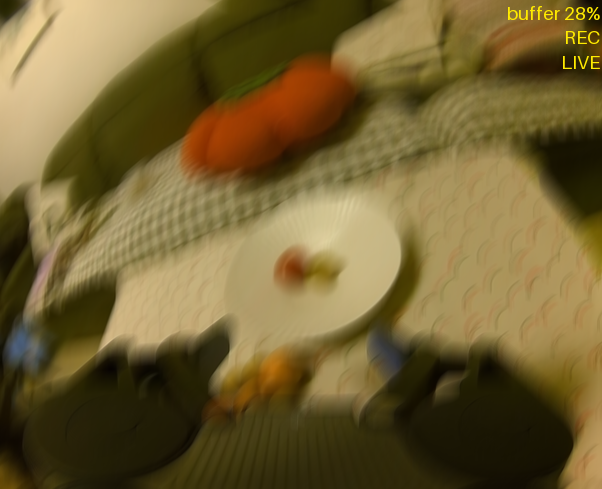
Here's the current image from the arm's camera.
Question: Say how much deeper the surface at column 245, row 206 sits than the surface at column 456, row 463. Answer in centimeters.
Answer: 41.7 cm.

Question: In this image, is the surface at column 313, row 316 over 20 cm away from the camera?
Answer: Yes.

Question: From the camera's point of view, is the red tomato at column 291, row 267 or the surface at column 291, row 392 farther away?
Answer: The red tomato at column 291, row 267.

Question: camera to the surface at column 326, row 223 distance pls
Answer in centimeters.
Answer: 36.2 cm.

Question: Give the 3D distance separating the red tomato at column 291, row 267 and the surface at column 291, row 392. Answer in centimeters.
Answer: 14.0 cm.

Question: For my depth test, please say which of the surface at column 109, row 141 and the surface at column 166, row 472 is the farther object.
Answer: The surface at column 109, row 141.

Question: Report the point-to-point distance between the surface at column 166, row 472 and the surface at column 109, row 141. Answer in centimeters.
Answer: 127.4 cm.

